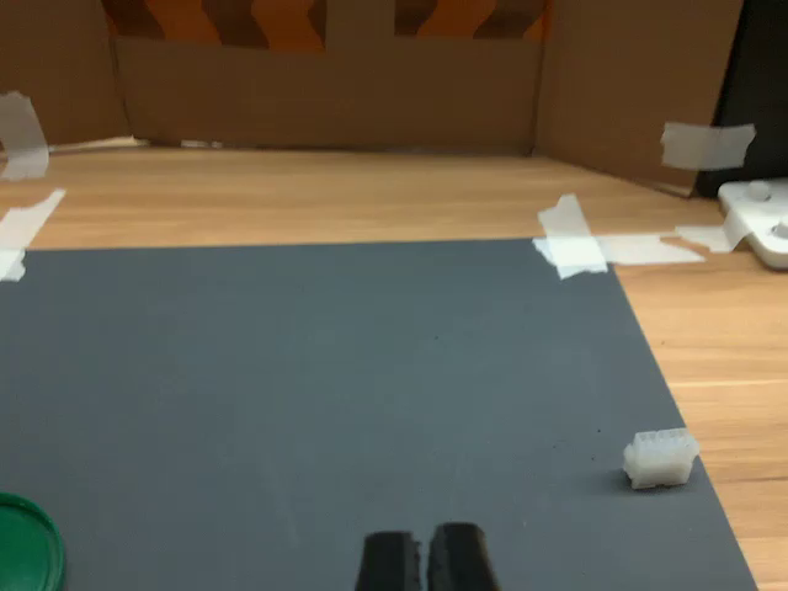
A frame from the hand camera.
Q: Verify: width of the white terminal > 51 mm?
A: no
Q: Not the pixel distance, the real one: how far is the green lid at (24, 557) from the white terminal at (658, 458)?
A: 260 mm
